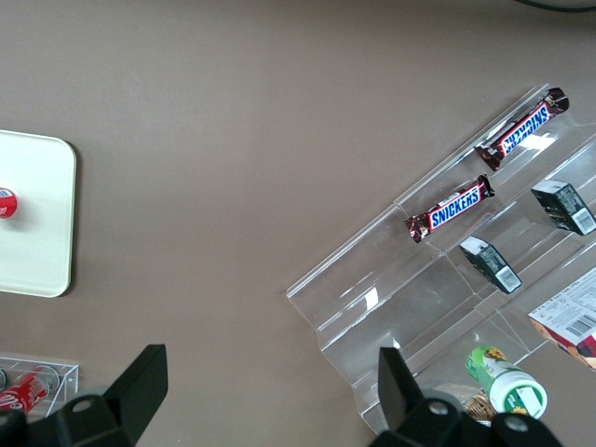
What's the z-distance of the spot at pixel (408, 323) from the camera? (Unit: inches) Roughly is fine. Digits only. 24
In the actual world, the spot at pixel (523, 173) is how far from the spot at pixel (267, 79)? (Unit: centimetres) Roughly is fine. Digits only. 42
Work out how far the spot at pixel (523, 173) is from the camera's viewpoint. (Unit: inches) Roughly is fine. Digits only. 22
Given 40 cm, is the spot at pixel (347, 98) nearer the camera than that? No
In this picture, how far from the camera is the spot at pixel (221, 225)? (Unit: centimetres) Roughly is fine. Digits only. 60
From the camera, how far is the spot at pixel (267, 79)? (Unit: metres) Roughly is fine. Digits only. 0.57
